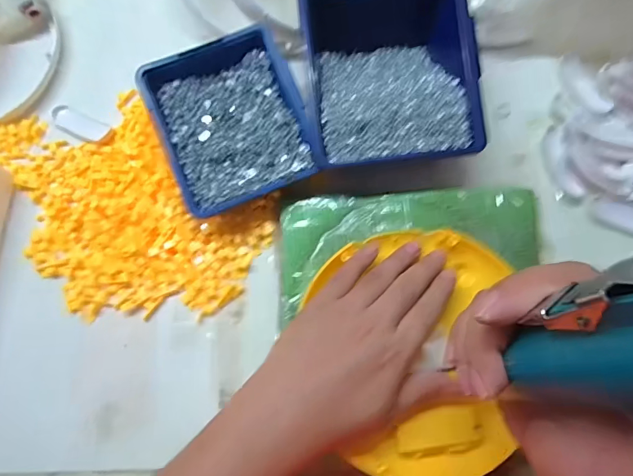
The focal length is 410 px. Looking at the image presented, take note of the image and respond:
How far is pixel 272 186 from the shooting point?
346 millimetres

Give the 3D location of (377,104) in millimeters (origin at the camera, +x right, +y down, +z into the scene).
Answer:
(50, -111, 340)

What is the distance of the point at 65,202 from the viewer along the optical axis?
1.233ft

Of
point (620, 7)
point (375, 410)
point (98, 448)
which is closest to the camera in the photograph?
point (375, 410)

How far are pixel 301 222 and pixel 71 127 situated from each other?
9.74 inches

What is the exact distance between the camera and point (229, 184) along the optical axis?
0.351 m

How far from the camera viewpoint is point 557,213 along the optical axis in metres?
0.380

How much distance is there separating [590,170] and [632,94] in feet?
0.265

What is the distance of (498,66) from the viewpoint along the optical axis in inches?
16.09

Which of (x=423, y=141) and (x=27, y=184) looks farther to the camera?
(x=27, y=184)

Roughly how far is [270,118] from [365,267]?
0.510 ft

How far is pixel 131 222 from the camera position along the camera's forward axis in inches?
14.20

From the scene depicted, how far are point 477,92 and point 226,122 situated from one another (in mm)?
216

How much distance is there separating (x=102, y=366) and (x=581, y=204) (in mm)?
450

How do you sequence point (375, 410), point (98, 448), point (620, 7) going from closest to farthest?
point (375, 410) < point (98, 448) < point (620, 7)

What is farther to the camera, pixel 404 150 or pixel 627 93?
pixel 627 93

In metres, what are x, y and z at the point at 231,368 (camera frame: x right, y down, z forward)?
(-0.072, 0.110, 0.345)

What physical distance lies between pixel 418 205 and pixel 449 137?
63 mm

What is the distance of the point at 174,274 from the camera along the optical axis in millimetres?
360

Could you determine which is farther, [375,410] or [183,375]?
[183,375]

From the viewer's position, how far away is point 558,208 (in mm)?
380

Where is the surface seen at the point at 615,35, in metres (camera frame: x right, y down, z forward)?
(0.278, -0.187, 0.380)

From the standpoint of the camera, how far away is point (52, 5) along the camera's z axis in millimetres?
417
